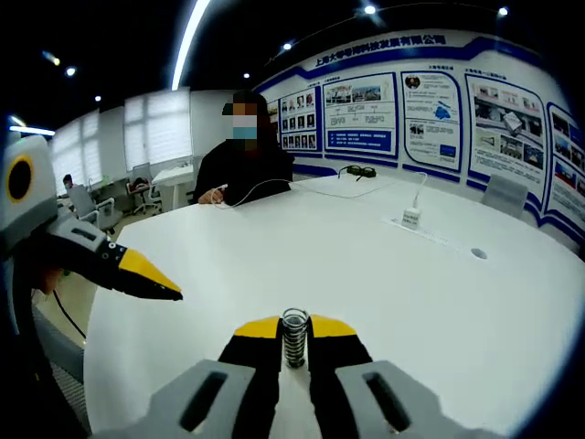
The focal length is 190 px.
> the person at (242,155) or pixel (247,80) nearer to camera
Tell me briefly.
I'd say the person at (242,155).
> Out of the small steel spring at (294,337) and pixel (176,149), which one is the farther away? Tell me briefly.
pixel (176,149)
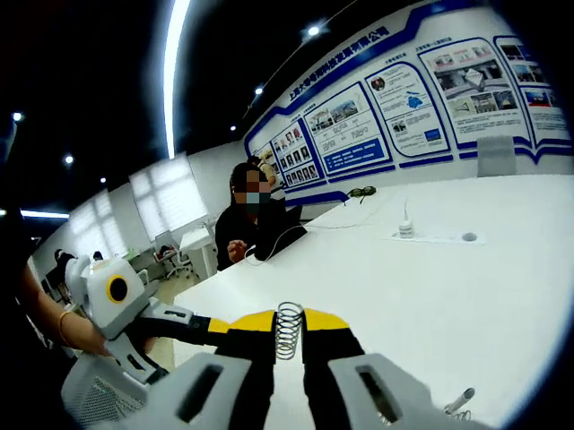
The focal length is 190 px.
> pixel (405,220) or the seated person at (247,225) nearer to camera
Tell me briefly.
I'd say pixel (405,220).
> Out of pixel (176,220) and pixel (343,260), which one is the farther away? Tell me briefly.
pixel (176,220)
